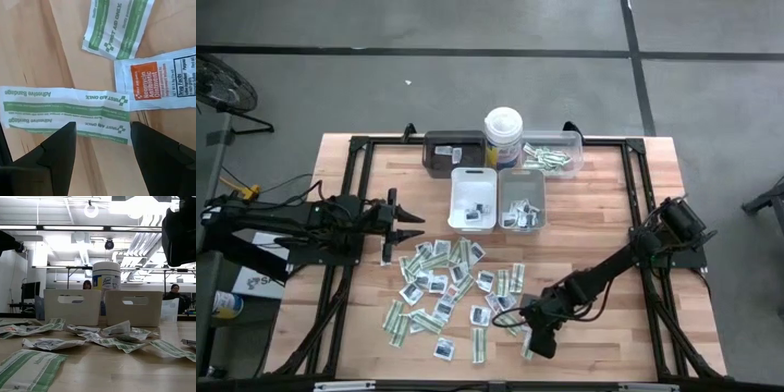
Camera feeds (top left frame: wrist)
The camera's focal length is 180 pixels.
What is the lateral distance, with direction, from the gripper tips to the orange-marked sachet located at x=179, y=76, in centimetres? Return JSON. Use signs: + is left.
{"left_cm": -3.7}
